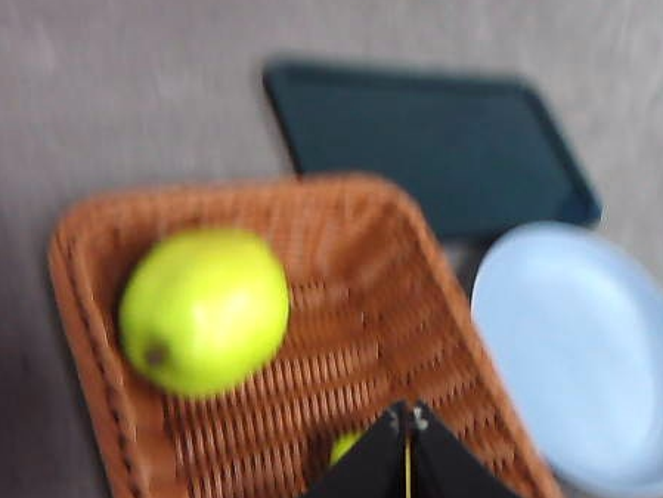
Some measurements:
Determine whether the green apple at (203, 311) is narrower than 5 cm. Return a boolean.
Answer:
false
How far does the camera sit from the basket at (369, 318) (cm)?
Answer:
40.5
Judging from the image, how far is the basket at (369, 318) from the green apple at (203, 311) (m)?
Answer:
0.137
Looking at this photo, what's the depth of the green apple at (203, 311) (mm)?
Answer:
285
